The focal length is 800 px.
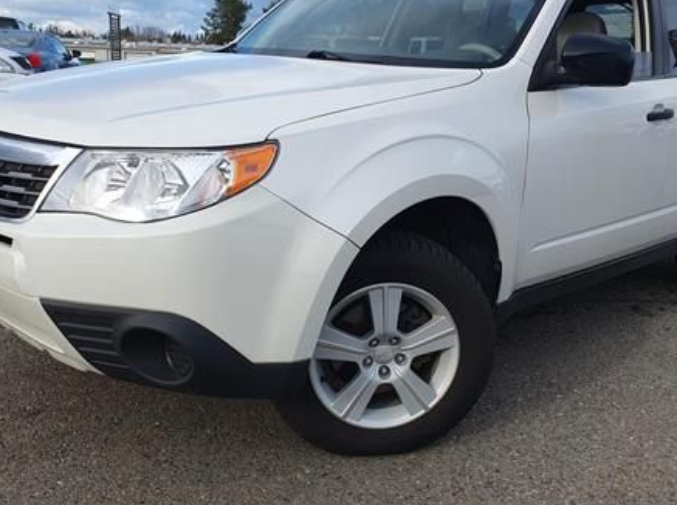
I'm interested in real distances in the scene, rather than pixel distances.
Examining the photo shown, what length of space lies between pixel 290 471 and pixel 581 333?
1.90 metres

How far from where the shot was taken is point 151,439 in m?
2.70

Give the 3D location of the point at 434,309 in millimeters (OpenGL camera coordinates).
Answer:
(308, -182, -2566)

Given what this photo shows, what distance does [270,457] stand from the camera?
262 centimetres

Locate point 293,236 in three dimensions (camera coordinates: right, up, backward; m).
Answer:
(-0.12, 0.04, -2.16)

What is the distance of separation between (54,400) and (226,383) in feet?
3.42

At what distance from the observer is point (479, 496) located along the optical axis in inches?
96.3

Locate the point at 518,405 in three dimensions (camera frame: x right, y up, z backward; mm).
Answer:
(690, -586, -3057)

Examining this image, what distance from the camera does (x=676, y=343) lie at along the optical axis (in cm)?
380

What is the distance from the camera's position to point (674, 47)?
3.76m

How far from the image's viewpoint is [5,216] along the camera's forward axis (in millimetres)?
2249

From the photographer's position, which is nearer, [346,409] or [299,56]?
[346,409]

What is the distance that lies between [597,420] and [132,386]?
175 centimetres

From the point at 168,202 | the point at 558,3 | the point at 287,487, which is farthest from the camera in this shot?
the point at 558,3

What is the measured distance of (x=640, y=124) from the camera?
335 centimetres

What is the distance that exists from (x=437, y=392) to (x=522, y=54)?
4.07ft

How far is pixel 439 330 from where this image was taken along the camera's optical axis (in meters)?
2.58

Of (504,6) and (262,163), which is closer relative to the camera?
(262,163)

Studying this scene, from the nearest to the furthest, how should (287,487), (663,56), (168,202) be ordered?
1. (168,202)
2. (287,487)
3. (663,56)

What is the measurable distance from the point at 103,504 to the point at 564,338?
2299mm

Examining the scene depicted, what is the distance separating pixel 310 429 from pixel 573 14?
197 cm

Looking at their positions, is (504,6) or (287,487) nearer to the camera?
(287,487)

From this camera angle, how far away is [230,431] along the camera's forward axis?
277 centimetres
